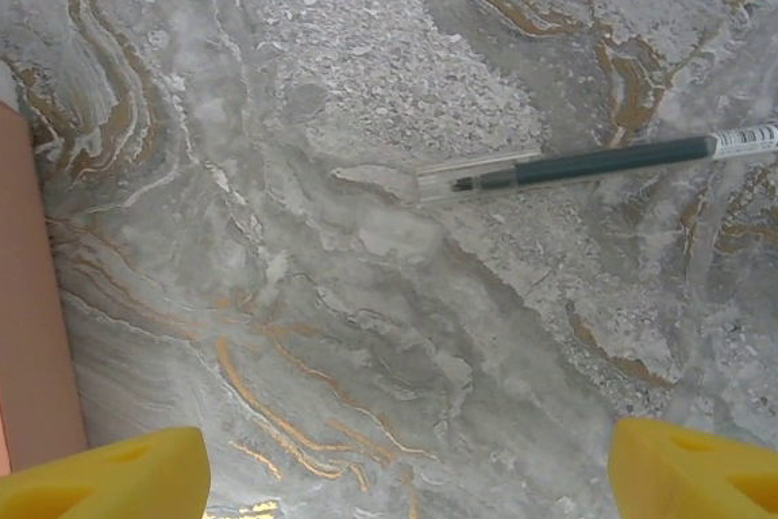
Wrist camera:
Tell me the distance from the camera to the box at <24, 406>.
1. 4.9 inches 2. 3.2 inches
1
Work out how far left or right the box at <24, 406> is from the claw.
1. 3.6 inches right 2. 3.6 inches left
2
